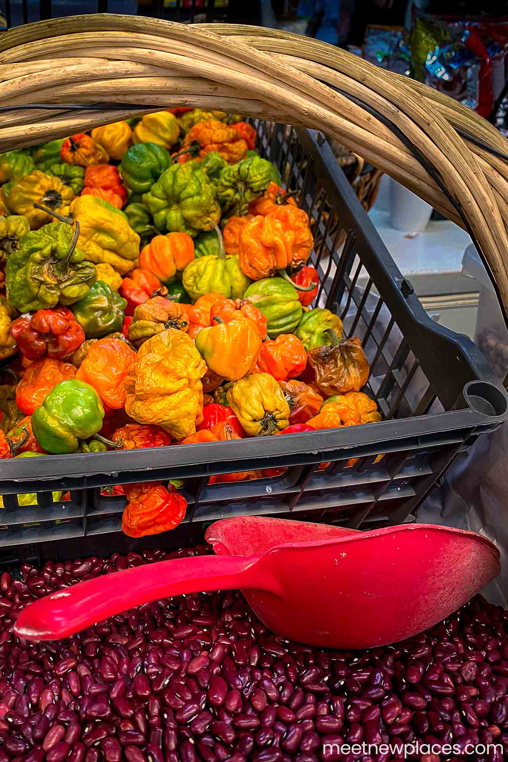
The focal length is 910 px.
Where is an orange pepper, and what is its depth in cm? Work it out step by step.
Location: (275, 242)
Endpoints: (241, 268), (308, 217)
Span in pixels = sqrt((308 - 241)**2 + (268 - 217)**2) = 84 px
True span ~ 6.1 cm
Distance from the camera = focal length * true span / span in pixels = 910 * 6.1 / 84 = 66.1 cm
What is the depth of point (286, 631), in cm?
54.0
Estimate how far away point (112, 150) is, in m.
0.74
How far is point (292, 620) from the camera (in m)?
0.53
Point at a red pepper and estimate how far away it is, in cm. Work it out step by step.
Location: (47, 333)
Endpoints: (12, 334), (84, 332)
Span in pixels = sqrt((84 - 12)**2 + (334 - 332)**2) = 72 px
True span ~ 4.6 cm
Distance from the camera = focal length * true span / span in pixels = 910 * 4.6 / 72 = 58.1 cm
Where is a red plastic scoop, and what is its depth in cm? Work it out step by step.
Location: (300, 581)
Endpoints: (22, 612), (498, 570)
Span in pixels = sqrt((498 - 22)**2 + (612 - 570)**2) = 478 px
True span ~ 26.8 cm
Distance from the camera = focal length * true span / span in pixels = 910 * 26.8 / 478 = 51.0 cm
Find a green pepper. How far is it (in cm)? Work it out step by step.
Location: (48, 269)
Endpoints: (10, 304), (78, 232)
Span in pixels = sqrt((78 - 10)**2 + (304 - 232)**2) = 99 px
True span ~ 6.3 cm
Distance from the camera = focal length * true span / span in pixels = 910 * 6.3 / 99 = 57.9 cm
